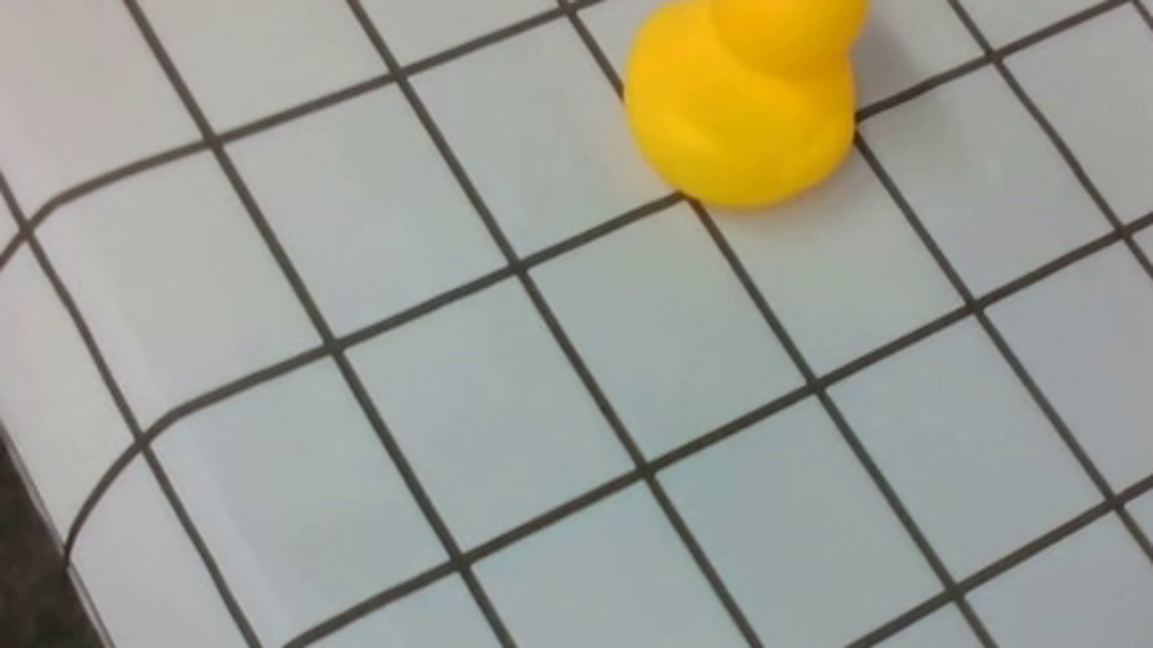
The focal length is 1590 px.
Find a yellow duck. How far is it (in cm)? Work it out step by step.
Location: (744, 64)
Endpoints: (630, 49), (851, 69)
Size in the image = sqrt((851 - 630)**2 + (69 - 49)**2) = 222 px
True size ~ 4.5 cm
Distance = focal length * true size / size in the image = 1590 * 4.5 / 222 = 32.2 cm
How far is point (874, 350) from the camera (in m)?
0.309
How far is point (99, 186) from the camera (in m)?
0.307
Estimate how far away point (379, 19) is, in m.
0.330
